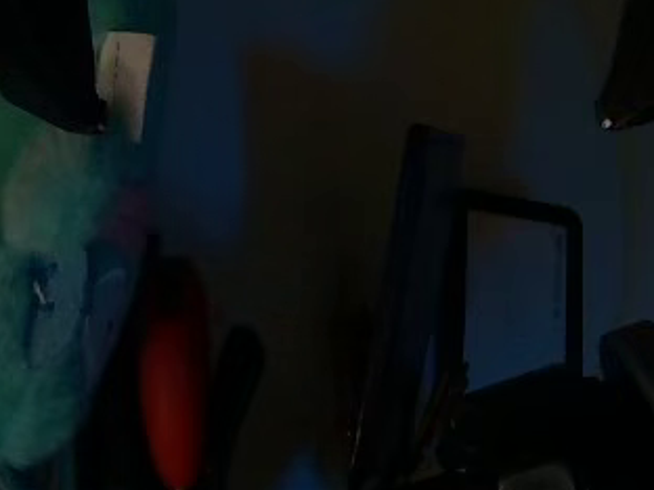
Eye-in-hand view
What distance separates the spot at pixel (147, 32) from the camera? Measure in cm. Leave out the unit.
12.7
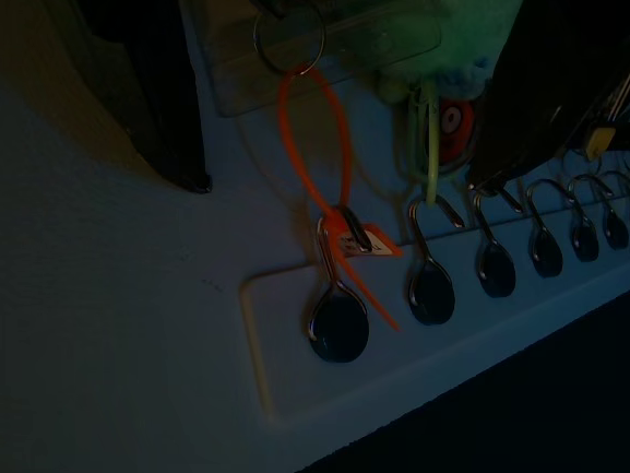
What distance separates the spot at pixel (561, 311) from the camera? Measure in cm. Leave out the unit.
20.4
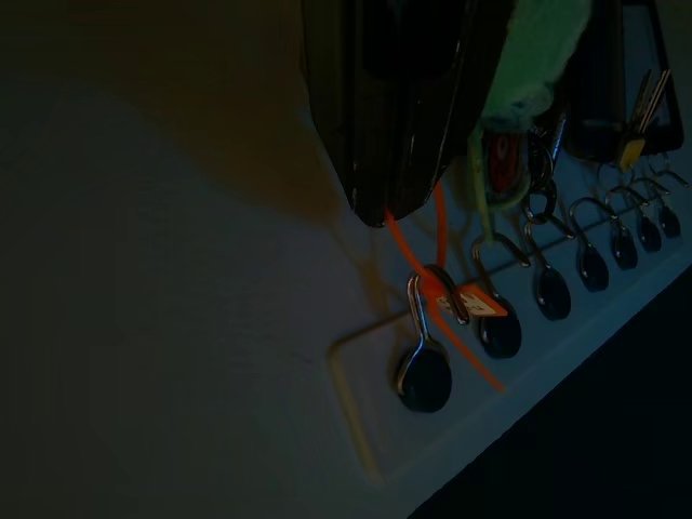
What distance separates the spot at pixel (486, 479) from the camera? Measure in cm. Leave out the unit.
14.1
